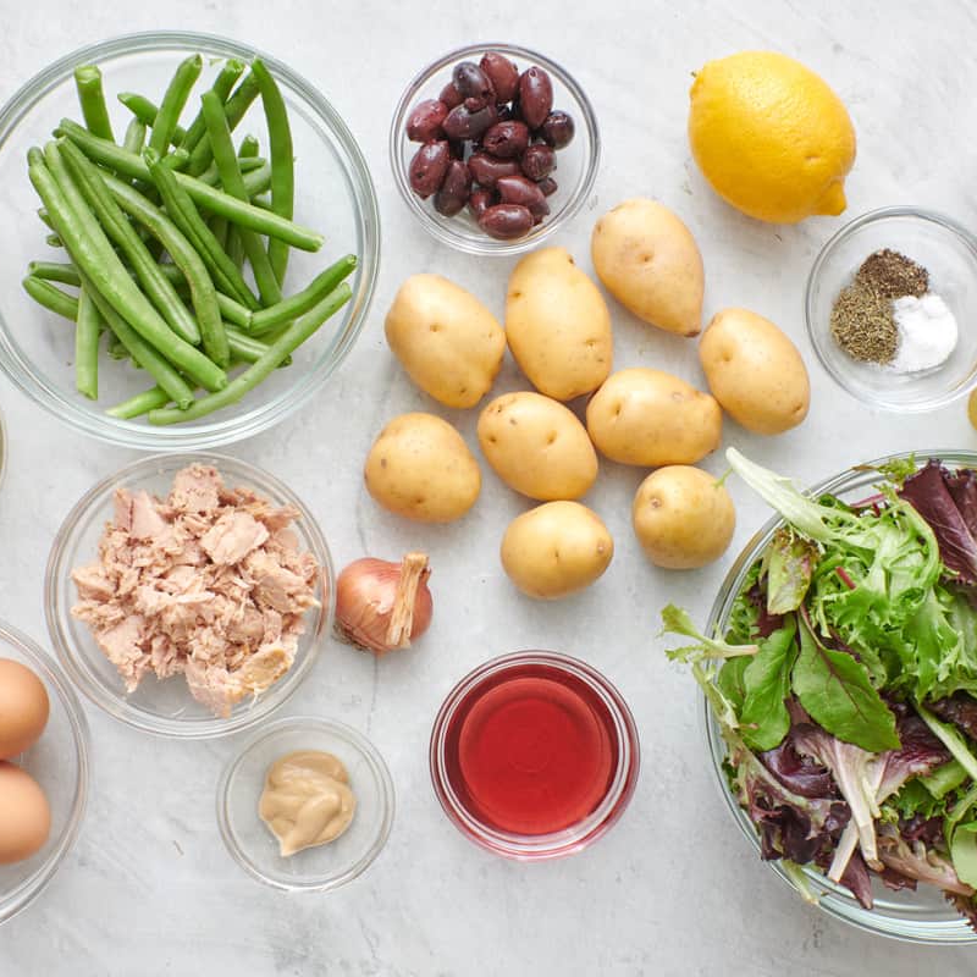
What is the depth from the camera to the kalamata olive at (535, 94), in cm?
95.2
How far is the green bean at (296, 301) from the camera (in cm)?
93.8
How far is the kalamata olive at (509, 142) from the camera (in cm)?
95.7
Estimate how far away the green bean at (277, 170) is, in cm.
93.0
